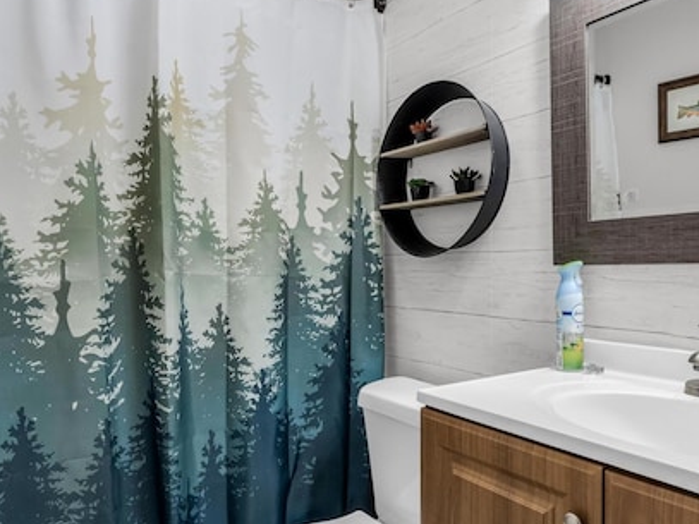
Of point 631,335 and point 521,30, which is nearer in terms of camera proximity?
point 631,335

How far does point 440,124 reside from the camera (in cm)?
173

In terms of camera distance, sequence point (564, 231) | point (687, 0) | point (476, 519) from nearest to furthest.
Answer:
1. point (476, 519)
2. point (687, 0)
3. point (564, 231)

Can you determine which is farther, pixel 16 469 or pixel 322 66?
pixel 322 66

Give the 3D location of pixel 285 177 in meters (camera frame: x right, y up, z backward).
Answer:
(-0.19, 0.26, -1.77)

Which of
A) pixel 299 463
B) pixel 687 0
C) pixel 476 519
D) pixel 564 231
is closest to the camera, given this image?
pixel 476 519

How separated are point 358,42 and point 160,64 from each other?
2.19ft

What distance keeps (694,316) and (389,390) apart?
2.77 feet

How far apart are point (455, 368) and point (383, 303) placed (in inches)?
15.5

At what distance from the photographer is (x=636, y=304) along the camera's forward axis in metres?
1.12

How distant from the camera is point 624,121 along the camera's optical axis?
115 cm

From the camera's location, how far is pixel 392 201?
1.87 metres

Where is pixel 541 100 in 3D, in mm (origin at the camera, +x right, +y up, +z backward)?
(489, 409, -1343)

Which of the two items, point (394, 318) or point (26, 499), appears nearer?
point (26, 499)

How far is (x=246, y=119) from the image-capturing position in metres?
1.71

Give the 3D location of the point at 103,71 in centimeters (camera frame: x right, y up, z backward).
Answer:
(-63, 50, -156)

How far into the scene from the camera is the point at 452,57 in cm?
164

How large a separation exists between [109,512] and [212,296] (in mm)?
619

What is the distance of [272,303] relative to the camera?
1.74 meters

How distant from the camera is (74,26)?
1534 millimetres

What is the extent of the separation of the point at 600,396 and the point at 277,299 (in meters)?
1.04

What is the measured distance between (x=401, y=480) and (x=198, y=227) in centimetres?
90

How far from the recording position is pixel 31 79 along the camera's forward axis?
149 centimetres
